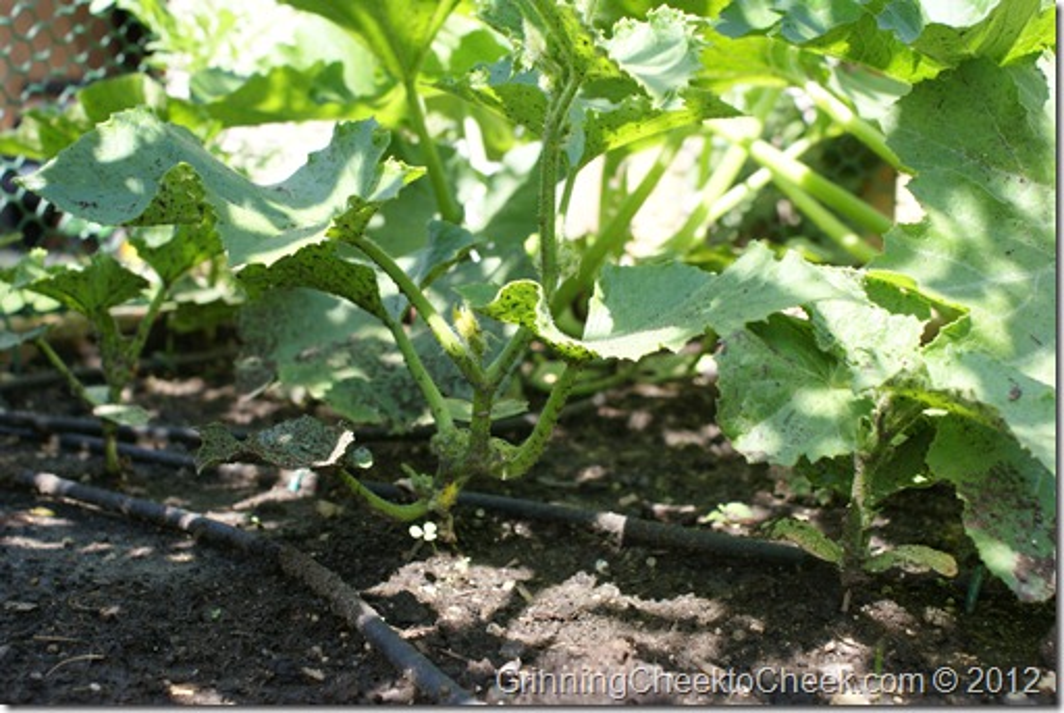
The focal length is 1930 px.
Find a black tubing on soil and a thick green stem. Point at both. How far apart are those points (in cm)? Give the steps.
Black tubing on soil: pixel (547, 510), depth ≈ 132.3 cm
Thick green stem: pixel (551, 183), depth ≈ 115.0 cm
Difference in the image plane ≈ 20.9 cm
Depth difference = 132.3 − 115.0 = 17.3 cm
Straight-line distance = √(difference in the image plane² + depth difference²) = √(20.9² + 17.3²) = 27.1 cm
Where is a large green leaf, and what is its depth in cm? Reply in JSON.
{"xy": [986, 235], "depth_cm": 115.8}
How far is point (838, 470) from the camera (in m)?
1.193
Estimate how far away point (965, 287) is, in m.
1.141
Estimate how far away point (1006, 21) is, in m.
1.160
